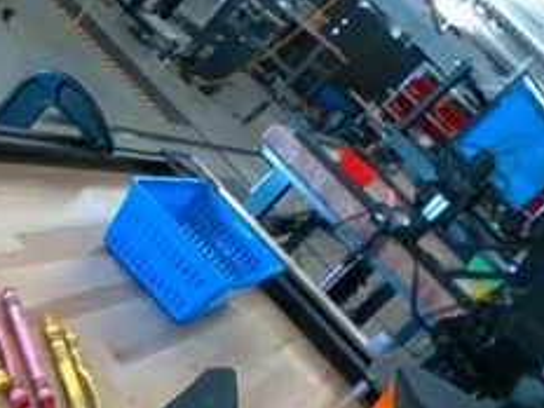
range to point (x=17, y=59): 354.5 centimetres
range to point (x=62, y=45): 423.5 centimetres
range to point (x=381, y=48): 455.4 centimetres
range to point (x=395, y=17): 450.8 centimetres
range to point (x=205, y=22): 474.5 centimetres
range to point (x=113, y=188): 68.1 centimetres
